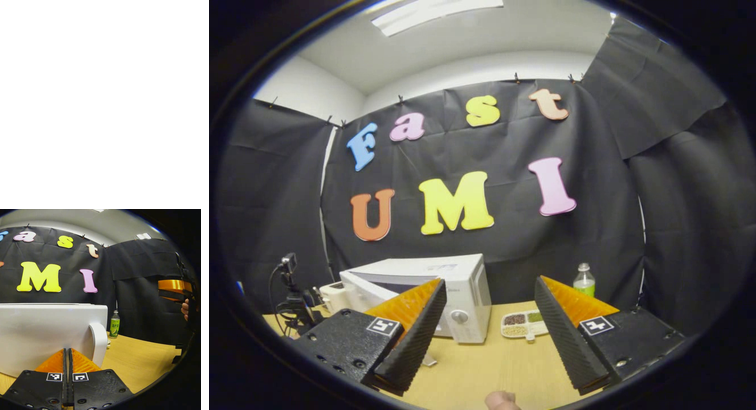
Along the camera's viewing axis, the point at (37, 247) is 44.4 cm out.
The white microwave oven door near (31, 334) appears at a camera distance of 9.7 cm.
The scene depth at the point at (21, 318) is 8.7 cm.
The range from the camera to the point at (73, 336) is 13.5 cm.
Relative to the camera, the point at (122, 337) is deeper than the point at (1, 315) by 52.0 cm.
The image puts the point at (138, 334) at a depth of 95.6 cm.
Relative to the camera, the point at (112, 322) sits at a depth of 55.1 cm.
